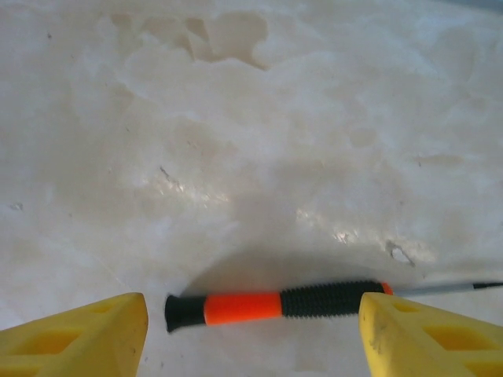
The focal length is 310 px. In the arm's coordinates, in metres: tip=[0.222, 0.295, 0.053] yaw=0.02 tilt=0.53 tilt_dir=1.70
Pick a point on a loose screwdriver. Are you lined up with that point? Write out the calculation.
Loose screwdriver: at (275, 305)
Where the gripper would land: (259, 277)
Offset right in the image ≈ 0.007 m
Offset up in the image ≈ -0.011 m
Image right, in the arm's axes = (cos(yaw), sin(yaw)) = (cos(0.02), sin(0.02)) = (1.000, 0.020)
Image up, in the arm's axes = (-sin(yaw), cos(yaw)) = (-0.020, 1.000)
Move = offset right × image right + offset up × image up = 0.007 × (1.000, 0.020) + (-0.011) × (-0.020, 1.000) = (0.007, -0.011) m
Target = tip + move = (0.222, 0.295) + (0.007, -0.011) = (0.229, 0.284) m
Distance to move = √(0.007² + (-0.011)²) = 0.013 m
Lined up (within 0.02 m)? 0.013 < 0.02, so yes
